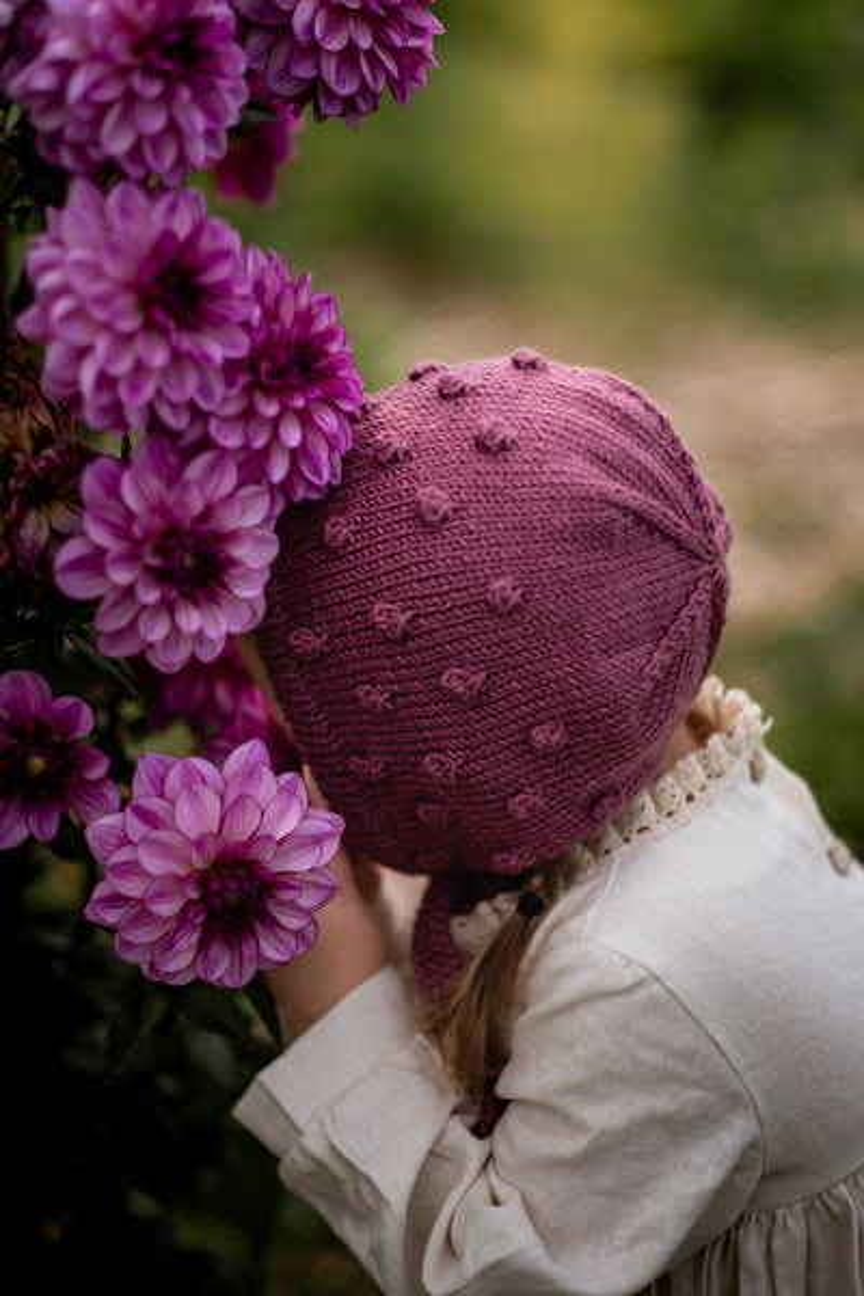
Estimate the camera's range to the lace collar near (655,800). 0.810m
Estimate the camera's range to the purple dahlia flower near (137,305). 0.607m
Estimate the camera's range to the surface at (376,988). 0.808m
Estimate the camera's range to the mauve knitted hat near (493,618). 0.716m
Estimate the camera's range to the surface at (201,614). 0.634m
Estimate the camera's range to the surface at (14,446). 0.649m
